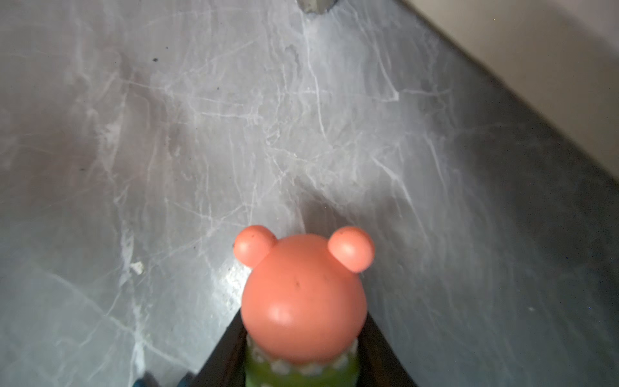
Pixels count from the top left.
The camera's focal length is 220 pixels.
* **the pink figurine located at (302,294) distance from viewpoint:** 62 millimeters
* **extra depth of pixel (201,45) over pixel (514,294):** 25 millimeters
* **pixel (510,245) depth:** 91 millimeters
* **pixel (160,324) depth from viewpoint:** 112 millimeters
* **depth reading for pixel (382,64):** 101 millimeters
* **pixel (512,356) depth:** 89 millimeters
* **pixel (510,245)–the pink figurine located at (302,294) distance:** 92 millimeters
